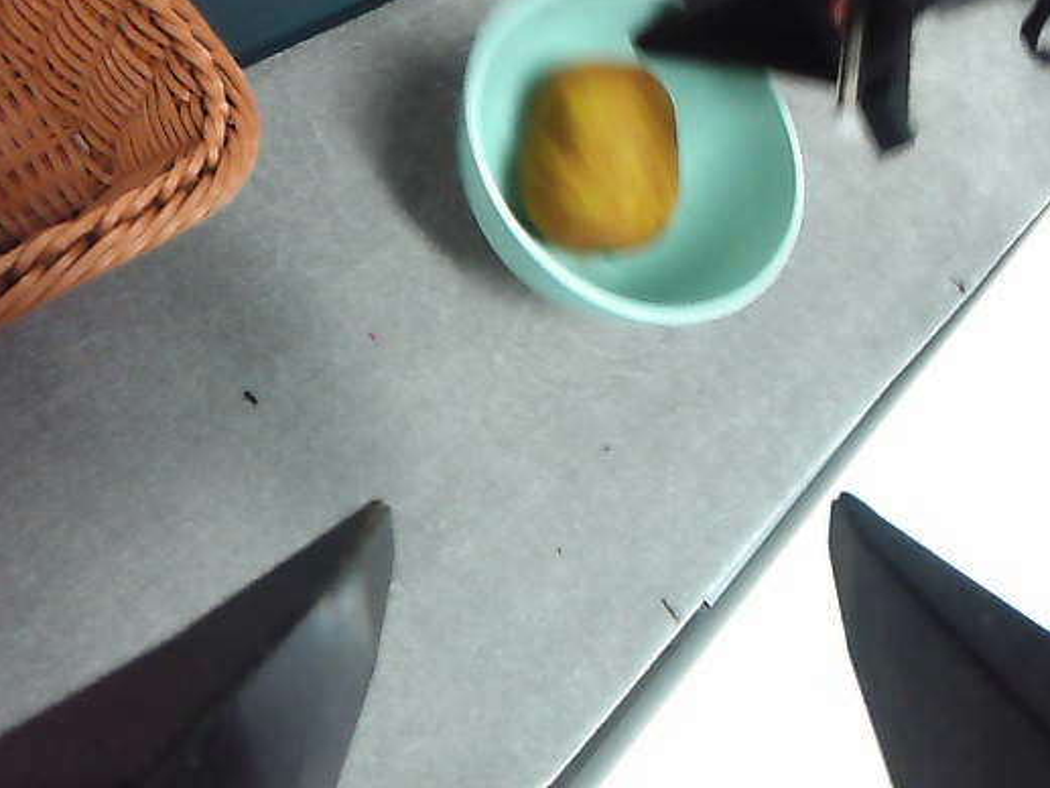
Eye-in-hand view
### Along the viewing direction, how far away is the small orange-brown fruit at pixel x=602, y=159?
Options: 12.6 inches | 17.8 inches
12.6 inches

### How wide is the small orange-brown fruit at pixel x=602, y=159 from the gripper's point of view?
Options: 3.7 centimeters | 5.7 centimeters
5.7 centimeters

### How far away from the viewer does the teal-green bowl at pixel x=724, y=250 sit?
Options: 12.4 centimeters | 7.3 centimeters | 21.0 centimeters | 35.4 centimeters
35.4 centimeters

